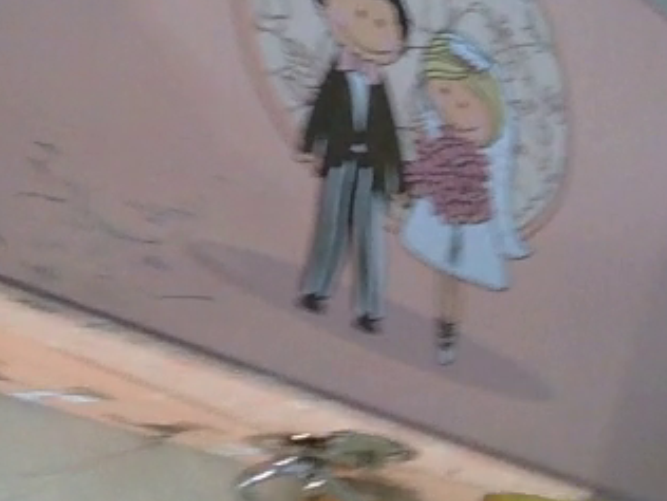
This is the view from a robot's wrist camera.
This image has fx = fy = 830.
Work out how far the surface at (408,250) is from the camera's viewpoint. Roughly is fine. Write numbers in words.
Twenty centimetres.
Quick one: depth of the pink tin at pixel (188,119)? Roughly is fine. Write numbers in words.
Seventeen centimetres.
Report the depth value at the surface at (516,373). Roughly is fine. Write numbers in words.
Twenty-one centimetres.
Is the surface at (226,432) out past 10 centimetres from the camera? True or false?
True.
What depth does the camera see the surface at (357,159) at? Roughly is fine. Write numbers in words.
Nineteen centimetres.
